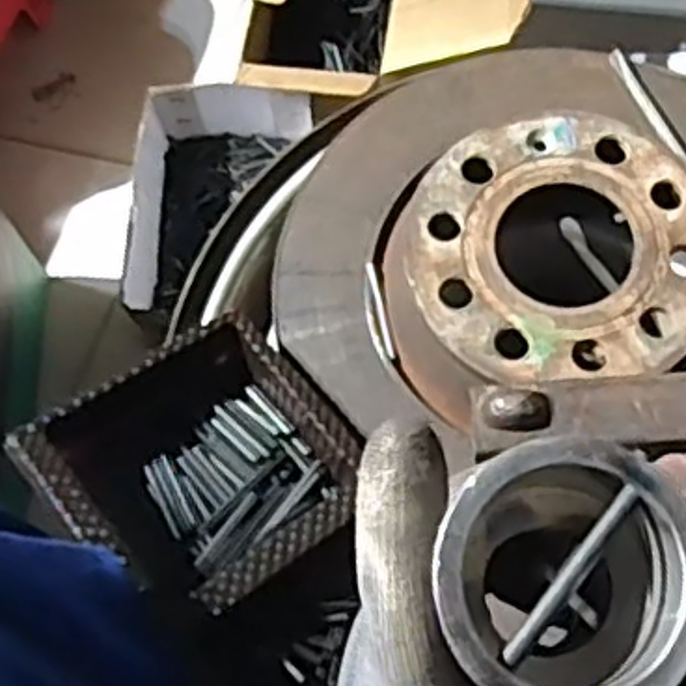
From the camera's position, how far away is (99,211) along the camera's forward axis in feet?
3.107

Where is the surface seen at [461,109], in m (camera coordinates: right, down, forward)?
(0.062, -0.123, 0.547)

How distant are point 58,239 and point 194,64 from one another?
0.674 feet

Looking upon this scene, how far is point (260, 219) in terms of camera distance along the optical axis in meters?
0.551

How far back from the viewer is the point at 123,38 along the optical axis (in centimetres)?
100.8

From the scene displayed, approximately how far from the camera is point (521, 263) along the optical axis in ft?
1.790

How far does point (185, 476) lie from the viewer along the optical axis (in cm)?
49.4

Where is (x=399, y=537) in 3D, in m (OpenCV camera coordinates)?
(0.012, 0.038, 0.213)

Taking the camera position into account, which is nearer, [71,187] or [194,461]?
[194,461]

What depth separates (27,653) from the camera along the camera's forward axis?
1.180 ft

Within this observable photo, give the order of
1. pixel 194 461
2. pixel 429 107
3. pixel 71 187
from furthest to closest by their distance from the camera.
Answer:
pixel 71 187 > pixel 429 107 > pixel 194 461

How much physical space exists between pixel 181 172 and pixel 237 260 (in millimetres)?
390

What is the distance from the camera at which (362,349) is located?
1.667 feet

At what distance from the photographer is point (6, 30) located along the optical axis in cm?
96.1

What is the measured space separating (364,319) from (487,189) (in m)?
0.086

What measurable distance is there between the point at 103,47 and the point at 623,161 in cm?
65.4

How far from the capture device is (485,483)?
0.196 m

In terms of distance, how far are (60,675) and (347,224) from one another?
254 millimetres

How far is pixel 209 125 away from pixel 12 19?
0.683 feet

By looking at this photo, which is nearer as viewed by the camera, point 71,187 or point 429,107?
point 429,107

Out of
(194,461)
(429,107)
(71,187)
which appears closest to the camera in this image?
(194,461)

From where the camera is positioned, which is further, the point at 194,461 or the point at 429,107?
the point at 429,107

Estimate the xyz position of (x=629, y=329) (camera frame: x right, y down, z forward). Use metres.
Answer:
(0.126, -0.006, 0.461)
